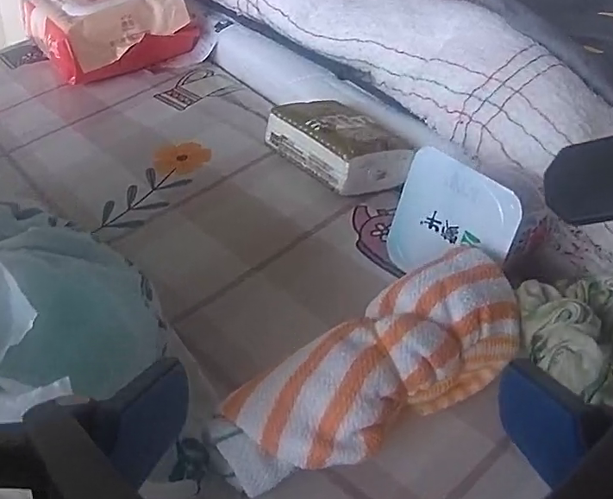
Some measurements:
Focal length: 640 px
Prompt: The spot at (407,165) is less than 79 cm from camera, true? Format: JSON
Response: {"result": true}

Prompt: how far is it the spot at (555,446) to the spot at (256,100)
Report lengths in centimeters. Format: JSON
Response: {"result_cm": 38.7}

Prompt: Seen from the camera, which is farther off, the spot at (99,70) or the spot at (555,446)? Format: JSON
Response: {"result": "spot at (99,70)"}

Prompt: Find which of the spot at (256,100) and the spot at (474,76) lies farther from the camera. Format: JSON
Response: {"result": "spot at (256,100)"}

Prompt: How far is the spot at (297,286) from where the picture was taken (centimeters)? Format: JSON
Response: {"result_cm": 31.1}

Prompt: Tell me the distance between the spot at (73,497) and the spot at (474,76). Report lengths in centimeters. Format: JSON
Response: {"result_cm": 33.8}

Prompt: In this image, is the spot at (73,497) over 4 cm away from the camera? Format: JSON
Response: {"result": true}

